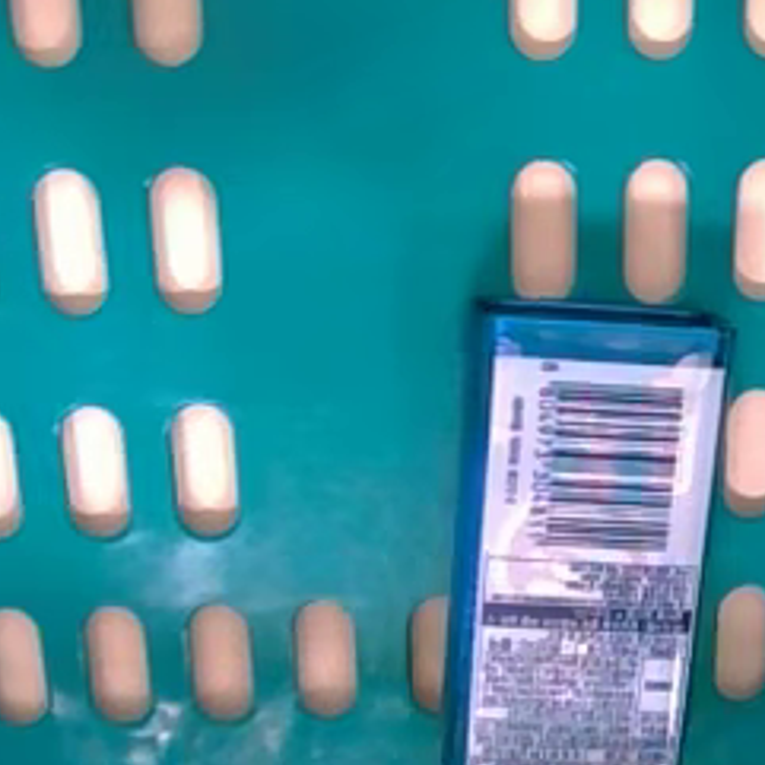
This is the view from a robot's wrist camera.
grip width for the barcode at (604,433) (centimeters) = 2.2
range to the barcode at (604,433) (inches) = 7.5
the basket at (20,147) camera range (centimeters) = 18.6
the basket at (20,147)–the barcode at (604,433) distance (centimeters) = 9.8
